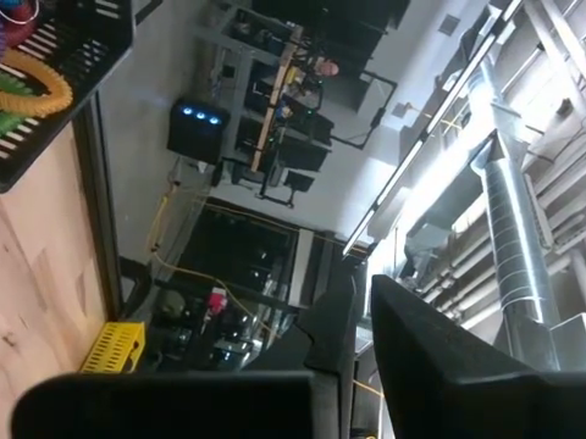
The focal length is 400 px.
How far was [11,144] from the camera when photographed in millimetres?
231

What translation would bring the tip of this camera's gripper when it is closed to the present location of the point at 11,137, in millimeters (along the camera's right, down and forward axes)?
(-175, -66, 124)

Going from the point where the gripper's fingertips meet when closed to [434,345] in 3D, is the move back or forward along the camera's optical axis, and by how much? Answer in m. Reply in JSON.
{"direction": "back", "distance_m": 0.043}

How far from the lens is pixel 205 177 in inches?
174.49

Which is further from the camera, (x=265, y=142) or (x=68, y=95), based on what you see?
(x=265, y=142)

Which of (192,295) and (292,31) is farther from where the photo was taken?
(192,295)

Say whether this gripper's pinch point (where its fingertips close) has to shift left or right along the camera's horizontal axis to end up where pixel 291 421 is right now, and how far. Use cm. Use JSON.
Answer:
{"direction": "left", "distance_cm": 2.0}

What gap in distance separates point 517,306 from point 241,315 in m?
3.333

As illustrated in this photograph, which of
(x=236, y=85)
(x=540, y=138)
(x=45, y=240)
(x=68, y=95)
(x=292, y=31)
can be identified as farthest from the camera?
(x=236, y=85)

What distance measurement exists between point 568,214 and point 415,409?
2.689 m

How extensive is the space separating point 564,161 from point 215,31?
283.2cm

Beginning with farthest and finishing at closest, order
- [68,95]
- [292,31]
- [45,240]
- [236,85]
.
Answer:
[236,85] → [292,31] → [45,240] → [68,95]

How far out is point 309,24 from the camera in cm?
307.1

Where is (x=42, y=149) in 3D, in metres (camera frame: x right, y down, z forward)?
(-0.144, -0.040, 0.241)

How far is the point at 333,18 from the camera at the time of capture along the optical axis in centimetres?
300.0

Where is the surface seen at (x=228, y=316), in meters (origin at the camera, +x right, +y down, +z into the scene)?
(-0.723, 1.111, 4.597)

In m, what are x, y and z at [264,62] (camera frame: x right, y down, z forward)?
(-0.232, -1.304, 3.330)

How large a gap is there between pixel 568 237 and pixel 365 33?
203.5 cm

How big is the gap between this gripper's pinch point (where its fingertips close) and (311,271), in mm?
4304

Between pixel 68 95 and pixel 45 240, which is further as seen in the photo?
pixel 45 240

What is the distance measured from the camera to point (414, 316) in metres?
0.077

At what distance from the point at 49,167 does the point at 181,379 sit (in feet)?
1.274

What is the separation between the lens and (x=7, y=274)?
0.354 metres

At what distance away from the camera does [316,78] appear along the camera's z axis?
10.616ft

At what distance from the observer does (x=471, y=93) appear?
2.978m

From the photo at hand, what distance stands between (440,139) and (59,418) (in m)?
3.538

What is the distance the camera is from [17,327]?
40.0 centimetres
